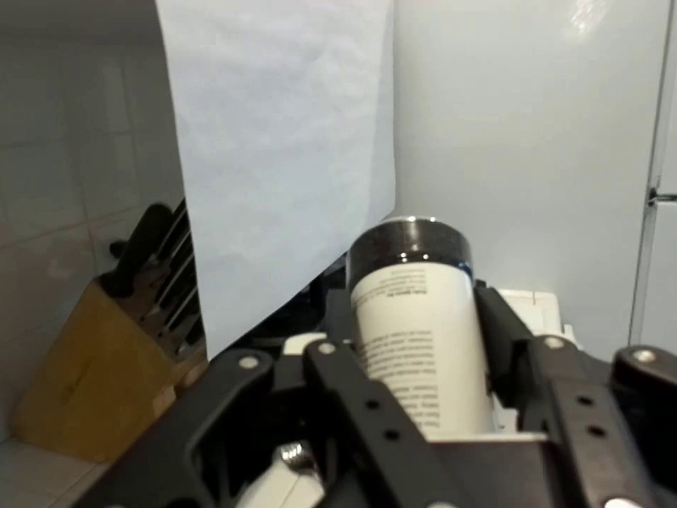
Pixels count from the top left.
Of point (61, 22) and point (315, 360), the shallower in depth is point (315, 360).
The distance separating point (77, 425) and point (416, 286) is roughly 578 millimetres.
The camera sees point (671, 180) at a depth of 821 millimetres.
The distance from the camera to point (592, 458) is 81 millimetres.
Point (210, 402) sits 103 millimetres from the camera.
